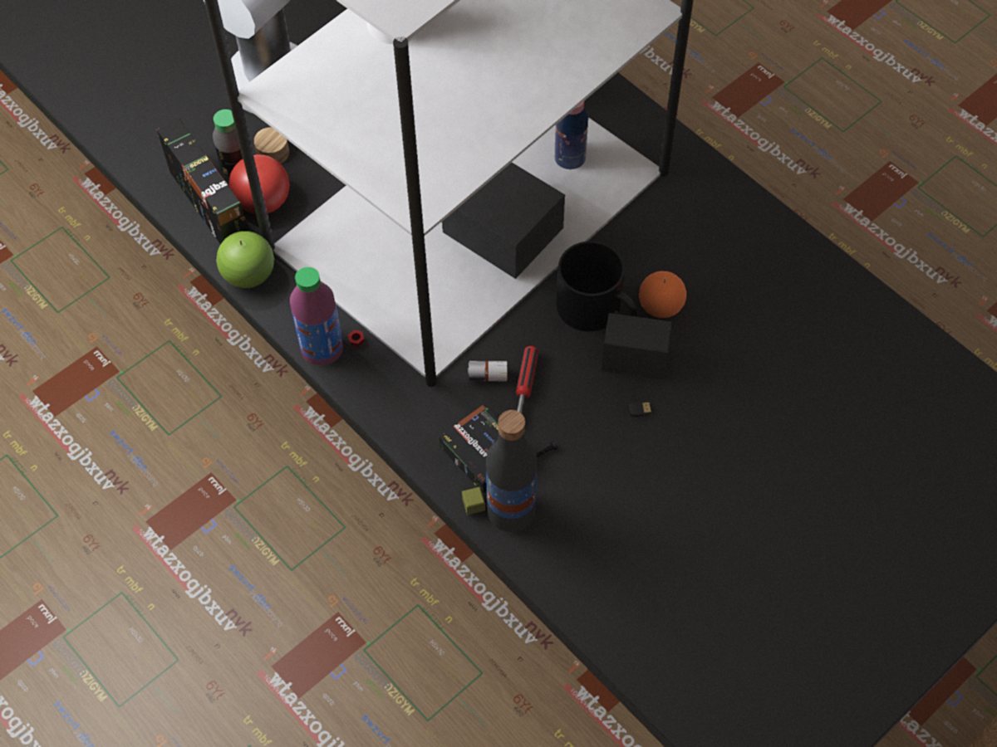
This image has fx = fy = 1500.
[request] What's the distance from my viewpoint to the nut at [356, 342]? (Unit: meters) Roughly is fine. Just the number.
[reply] 2.0
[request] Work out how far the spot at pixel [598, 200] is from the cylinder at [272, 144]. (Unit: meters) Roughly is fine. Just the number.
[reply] 0.5
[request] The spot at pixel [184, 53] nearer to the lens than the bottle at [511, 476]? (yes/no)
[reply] No.
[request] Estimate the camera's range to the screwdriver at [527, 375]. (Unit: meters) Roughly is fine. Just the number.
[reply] 2.0
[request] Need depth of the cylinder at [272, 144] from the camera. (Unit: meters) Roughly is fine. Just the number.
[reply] 2.1
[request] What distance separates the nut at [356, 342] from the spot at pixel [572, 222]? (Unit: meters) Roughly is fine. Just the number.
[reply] 0.4
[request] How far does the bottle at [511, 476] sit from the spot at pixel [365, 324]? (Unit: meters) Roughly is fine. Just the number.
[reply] 0.4
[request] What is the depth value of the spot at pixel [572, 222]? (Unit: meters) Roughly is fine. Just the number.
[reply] 2.1
